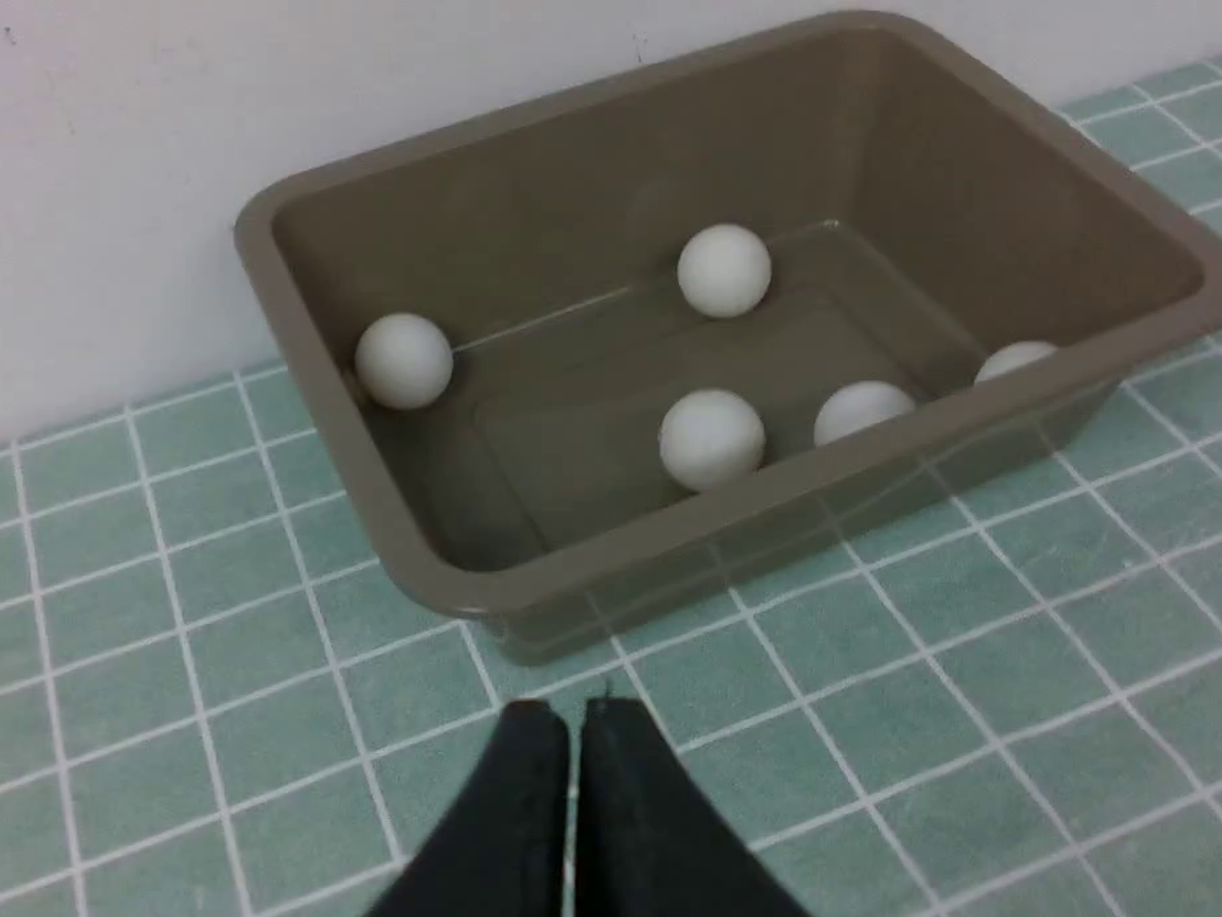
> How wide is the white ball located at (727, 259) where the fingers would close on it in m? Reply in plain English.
0.038 m, roughly.
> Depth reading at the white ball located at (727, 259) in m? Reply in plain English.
It's roughly 0.482 m from the lens.
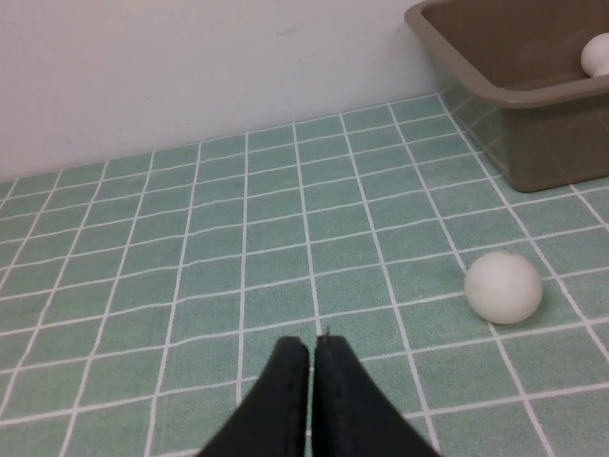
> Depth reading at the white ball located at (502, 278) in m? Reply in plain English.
It's roughly 0.304 m from the lens.
